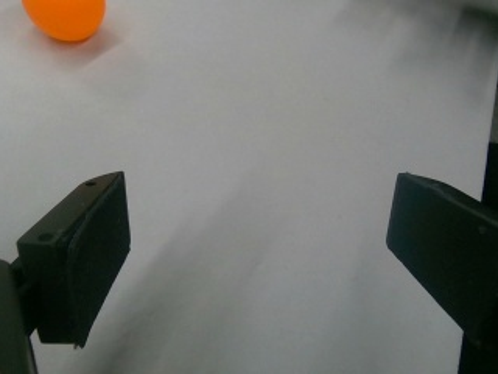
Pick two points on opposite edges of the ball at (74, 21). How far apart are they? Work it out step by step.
Actual size ~ 3.3 cm
Edge pixels: (33, 21), (101, 21)
Size in the image = 101 - 33 = 68 px
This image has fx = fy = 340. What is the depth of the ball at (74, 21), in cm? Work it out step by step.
Distance = focal length * actual size / size in the image = 340 * 3.3 / 68 = 16.5 cm
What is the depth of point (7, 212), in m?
0.14
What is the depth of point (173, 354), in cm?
12.1
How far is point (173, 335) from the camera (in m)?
0.12
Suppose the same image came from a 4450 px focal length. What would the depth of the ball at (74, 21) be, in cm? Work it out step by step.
Distance = focal length * actual size / size in the image = 4450 * 3.3 / 68 = 216.0 cm
